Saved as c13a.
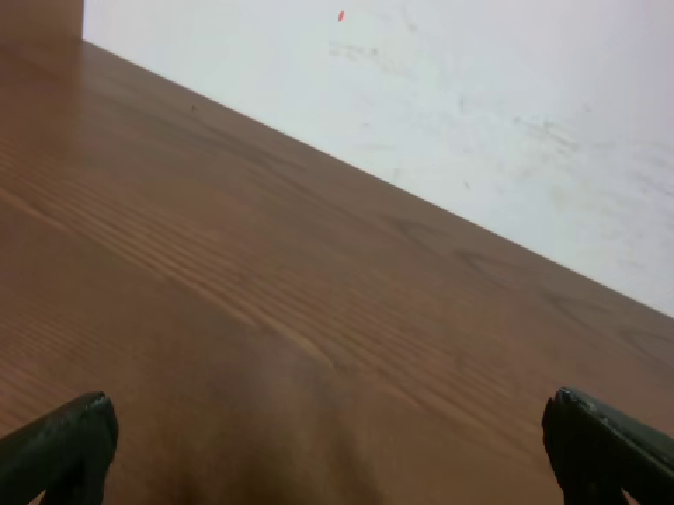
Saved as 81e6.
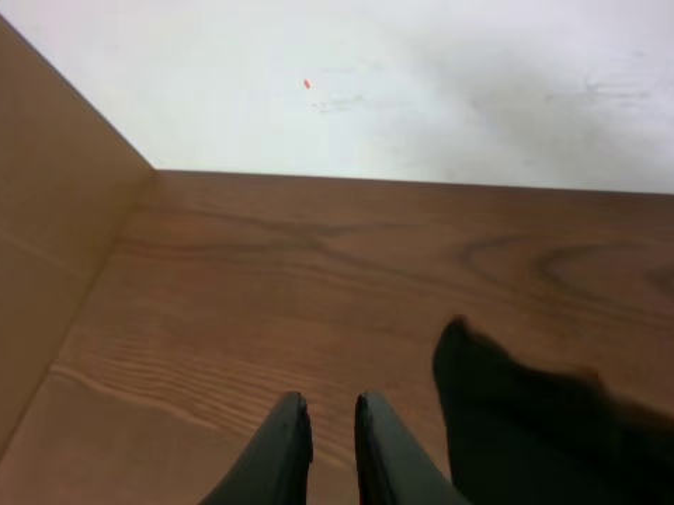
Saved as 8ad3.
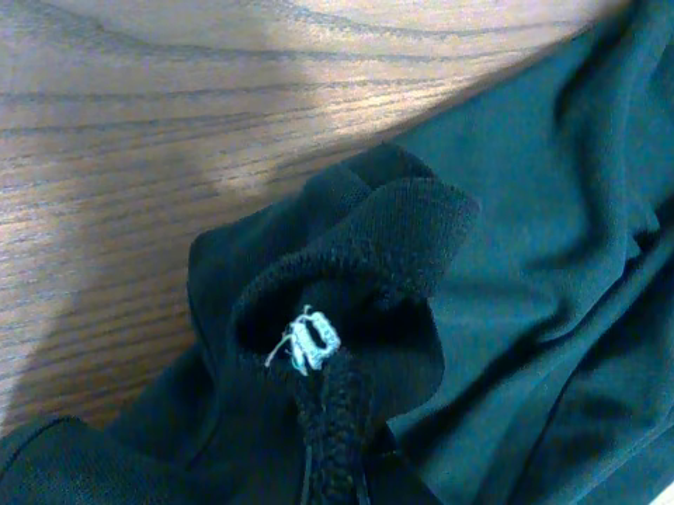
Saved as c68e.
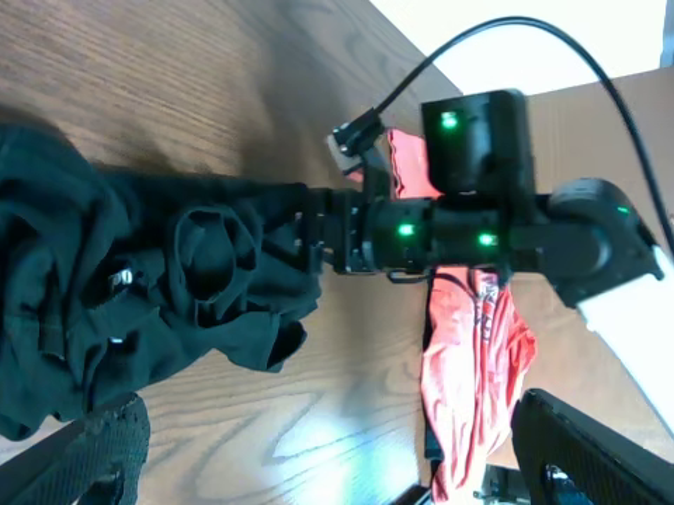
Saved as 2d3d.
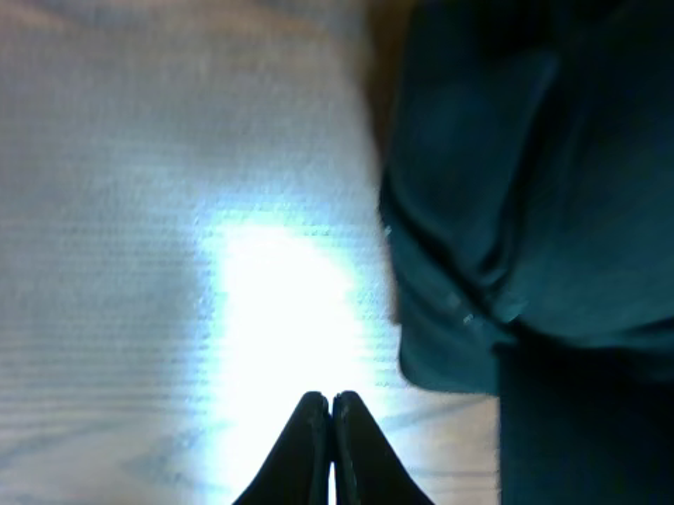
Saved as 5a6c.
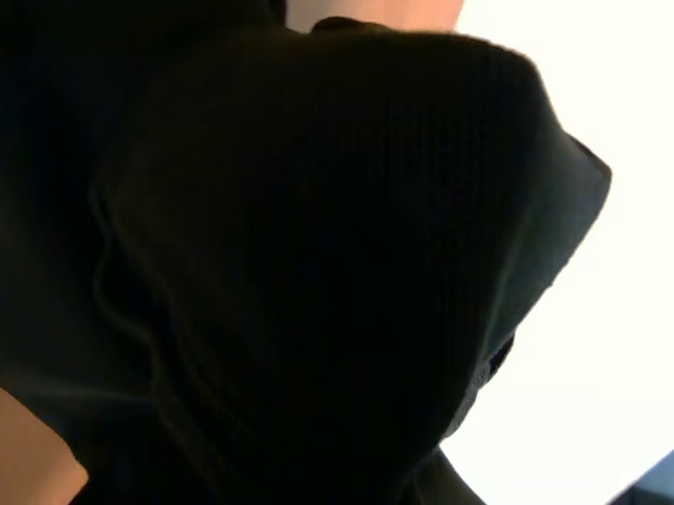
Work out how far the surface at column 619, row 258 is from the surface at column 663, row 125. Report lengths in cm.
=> Around 11.9 cm.
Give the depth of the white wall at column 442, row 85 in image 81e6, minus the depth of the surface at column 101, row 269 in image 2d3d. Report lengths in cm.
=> 25.9 cm.
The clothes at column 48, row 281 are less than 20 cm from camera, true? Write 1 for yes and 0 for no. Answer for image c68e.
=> 0
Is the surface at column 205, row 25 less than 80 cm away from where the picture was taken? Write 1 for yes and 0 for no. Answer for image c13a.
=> 1
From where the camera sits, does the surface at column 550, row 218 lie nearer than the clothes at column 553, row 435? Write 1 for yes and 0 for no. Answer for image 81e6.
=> 0
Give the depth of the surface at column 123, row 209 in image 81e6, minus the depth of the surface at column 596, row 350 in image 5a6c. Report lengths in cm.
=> 26.2 cm.
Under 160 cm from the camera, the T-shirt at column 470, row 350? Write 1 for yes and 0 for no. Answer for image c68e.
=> 1
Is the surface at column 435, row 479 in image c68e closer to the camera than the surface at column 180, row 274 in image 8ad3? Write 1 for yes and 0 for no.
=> 0
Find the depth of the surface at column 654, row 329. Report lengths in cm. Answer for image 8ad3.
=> Around 24.1 cm.
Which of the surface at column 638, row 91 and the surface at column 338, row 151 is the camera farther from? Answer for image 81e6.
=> The surface at column 338, row 151.
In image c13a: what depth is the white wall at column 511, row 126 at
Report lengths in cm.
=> Around 55.6 cm.
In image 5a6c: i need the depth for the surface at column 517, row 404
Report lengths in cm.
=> Around 52.7 cm.
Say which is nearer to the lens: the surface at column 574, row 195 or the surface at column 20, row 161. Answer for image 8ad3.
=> The surface at column 20, row 161.
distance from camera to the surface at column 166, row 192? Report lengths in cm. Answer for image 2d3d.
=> Around 18.1 cm.
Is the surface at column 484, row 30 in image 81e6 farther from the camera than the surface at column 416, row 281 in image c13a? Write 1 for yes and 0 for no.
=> 0
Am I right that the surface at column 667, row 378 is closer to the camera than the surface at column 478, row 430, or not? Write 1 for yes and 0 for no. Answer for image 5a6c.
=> 1
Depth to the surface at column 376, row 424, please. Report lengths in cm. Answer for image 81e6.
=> Around 7.7 cm.
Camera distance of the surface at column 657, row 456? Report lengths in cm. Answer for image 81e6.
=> Around 38.9 cm.
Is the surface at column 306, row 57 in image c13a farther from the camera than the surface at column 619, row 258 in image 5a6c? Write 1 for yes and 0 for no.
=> 1
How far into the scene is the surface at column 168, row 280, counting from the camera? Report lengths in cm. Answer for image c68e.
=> Around 29.7 cm.
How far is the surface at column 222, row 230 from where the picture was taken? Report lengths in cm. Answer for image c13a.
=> Around 41.3 cm.
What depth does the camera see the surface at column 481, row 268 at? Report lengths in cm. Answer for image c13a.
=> Around 53.0 cm.
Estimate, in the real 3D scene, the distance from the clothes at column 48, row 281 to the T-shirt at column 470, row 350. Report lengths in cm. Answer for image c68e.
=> Around 73.9 cm.
